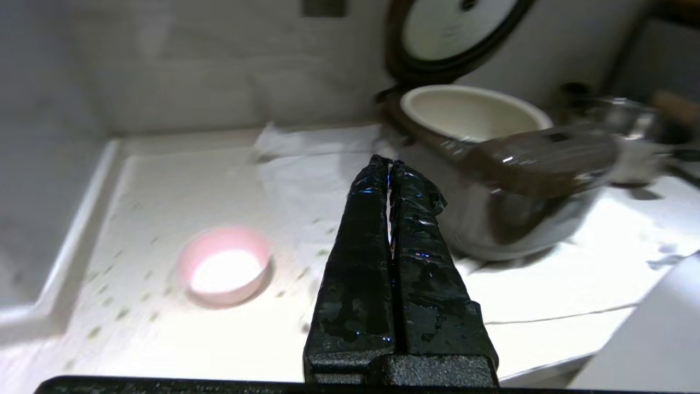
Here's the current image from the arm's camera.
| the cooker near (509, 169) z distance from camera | 16.4 inches |
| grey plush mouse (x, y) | No grey plush mouse visible |
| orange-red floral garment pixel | No orange-red floral garment in view |
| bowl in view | YES |
